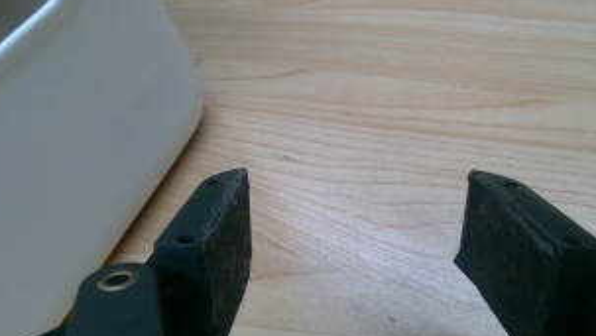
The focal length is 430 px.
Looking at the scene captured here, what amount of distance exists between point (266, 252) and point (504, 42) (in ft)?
0.480

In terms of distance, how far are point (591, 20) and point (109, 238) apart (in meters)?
0.229

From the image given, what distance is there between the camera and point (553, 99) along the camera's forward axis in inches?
6.72

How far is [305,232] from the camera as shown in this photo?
0.162m

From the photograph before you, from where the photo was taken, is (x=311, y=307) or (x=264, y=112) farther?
(x=264, y=112)

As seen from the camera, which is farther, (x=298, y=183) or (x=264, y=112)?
(x=264, y=112)

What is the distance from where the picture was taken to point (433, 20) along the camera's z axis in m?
0.220

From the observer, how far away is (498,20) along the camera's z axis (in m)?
0.208

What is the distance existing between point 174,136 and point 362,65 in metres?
0.096

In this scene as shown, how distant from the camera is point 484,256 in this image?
0.302 feet

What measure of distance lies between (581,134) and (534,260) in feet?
0.363

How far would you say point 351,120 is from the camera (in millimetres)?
191

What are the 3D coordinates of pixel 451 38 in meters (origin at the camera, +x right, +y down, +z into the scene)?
(0.075, -0.063, 0.208)

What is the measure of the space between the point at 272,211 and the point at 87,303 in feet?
0.362

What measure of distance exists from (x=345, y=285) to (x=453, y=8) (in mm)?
159

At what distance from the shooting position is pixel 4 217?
4.94 inches

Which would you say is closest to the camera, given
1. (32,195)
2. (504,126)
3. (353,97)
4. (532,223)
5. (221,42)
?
(532,223)

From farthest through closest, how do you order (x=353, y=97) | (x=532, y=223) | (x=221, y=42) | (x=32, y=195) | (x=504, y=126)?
(x=221, y=42) → (x=353, y=97) → (x=504, y=126) → (x=32, y=195) → (x=532, y=223)

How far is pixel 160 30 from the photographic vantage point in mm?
167

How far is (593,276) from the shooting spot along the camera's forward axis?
67mm

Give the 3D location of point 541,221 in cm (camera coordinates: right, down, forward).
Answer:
(4.5, 1.0, 7.5)

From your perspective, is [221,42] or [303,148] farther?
[221,42]

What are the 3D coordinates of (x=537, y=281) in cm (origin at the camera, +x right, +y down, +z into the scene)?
(4.3, 2.0, 7.2)
